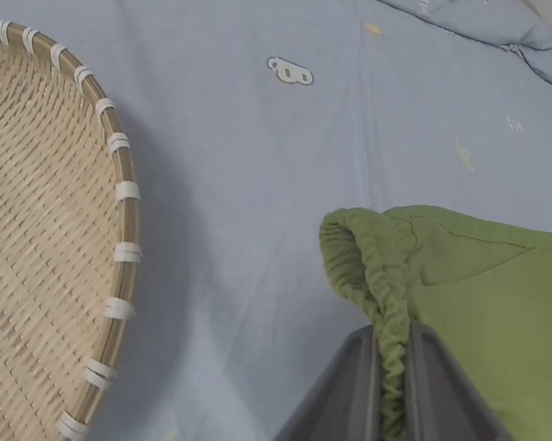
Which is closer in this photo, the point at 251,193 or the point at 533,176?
the point at 251,193

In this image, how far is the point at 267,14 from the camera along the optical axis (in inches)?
13.26

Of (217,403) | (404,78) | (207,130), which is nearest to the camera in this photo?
(217,403)

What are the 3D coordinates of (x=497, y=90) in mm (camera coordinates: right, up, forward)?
(395, 238, 443)

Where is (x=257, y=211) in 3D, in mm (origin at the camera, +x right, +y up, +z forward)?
(-14, 7, 243)

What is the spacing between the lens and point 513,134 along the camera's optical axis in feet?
1.30

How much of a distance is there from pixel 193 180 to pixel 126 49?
5.82 inches

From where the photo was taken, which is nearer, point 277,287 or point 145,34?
point 277,287

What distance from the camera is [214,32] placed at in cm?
30.3

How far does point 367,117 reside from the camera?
31.4cm

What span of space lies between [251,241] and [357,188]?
0.11m

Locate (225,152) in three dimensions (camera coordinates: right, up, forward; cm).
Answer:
(-4.2, 5.3, 25.6)

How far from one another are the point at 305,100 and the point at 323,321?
206 millimetres

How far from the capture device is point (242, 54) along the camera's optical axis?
30.1 cm

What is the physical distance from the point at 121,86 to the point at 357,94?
0.23 meters

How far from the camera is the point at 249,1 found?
338mm

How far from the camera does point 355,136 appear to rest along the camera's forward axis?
0.981 feet

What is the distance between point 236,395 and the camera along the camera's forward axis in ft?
0.64

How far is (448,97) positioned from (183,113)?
35.4 cm

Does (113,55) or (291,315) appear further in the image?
(113,55)

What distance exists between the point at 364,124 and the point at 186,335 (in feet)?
0.82

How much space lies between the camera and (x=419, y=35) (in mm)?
428

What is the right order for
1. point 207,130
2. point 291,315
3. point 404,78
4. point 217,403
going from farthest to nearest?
point 404,78 → point 207,130 → point 291,315 → point 217,403
